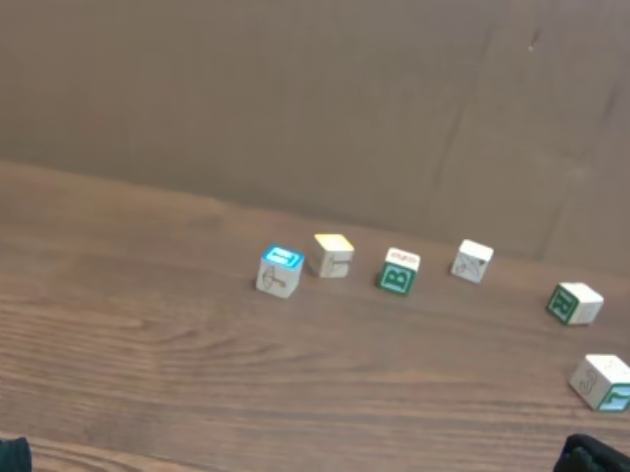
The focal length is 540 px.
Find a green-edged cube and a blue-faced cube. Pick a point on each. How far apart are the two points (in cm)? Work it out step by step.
Green-edged cube: at (403, 261), depth ≈ 49.6 cm
Blue-faced cube: at (605, 381), depth ≈ 39.3 cm
Gap in the image plane ≈ 15.3 cm
Depth gap = 49.6 − 39.3 = 10.3 cm
Total distance = √(gap in the image plane² + depth gap²) = √(15.3² + 10.3²) = 18.4 cm
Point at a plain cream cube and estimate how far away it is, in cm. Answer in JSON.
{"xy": [476, 255], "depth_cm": 54.2}
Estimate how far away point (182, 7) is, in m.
0.548
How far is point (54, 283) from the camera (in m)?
0.426
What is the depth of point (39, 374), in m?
0.337
